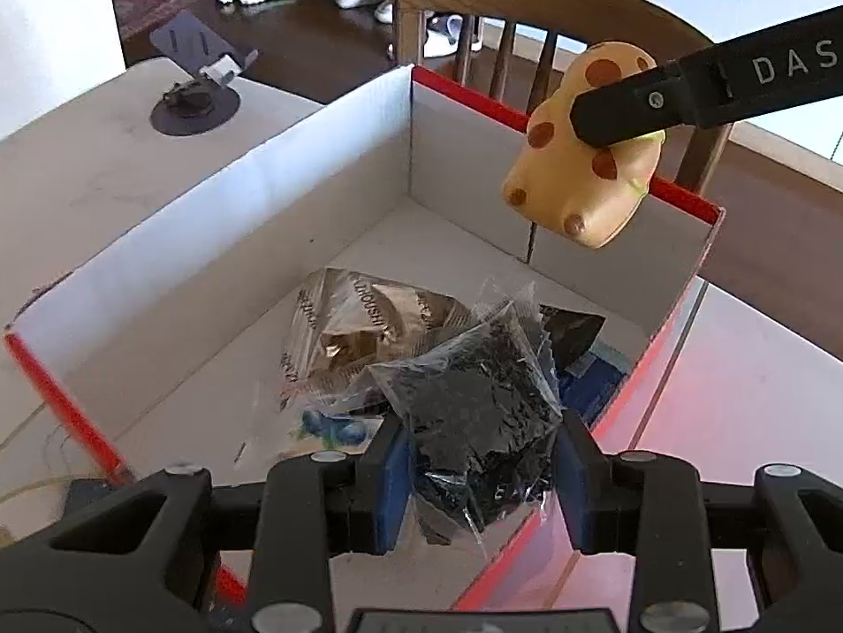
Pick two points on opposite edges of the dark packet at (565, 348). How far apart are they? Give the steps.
Actual size ≈ 3.4 cm
Edge pixels: (561, 372), (573, 311)
Size in the image = √((573 - 561)² + (372 - 311)²) = 62 px
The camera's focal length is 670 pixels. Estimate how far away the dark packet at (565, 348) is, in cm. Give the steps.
Distance = focal length × actual size / size in the image = 670 × 3.4 / 62 = 36.7 cm
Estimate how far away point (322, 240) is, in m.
0.400
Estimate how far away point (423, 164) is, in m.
0.436
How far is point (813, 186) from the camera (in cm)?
185.1
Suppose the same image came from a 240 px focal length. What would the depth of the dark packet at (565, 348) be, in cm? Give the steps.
Distance = focal length × actual size / size in the image = 240 × 3.4 / 62 = 13.2 cm
